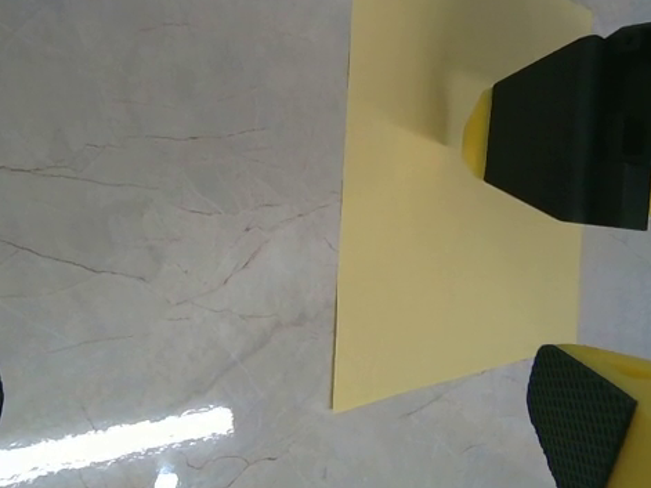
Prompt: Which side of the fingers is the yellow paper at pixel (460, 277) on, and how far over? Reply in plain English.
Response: Roughly 4 inches right.

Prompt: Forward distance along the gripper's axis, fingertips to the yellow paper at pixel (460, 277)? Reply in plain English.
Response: Estimated 5 inches.

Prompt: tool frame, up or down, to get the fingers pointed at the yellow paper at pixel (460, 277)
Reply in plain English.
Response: Move the gripper down.

